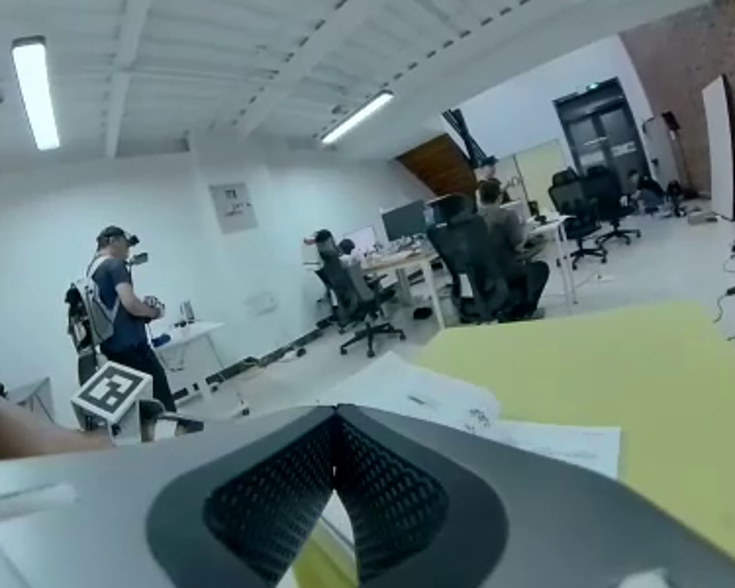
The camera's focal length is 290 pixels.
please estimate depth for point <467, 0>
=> The depth is 198 centimetres.
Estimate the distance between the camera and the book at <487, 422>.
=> Looks like 38 centimetres.
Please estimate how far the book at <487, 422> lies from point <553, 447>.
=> Around 9 centimetres.
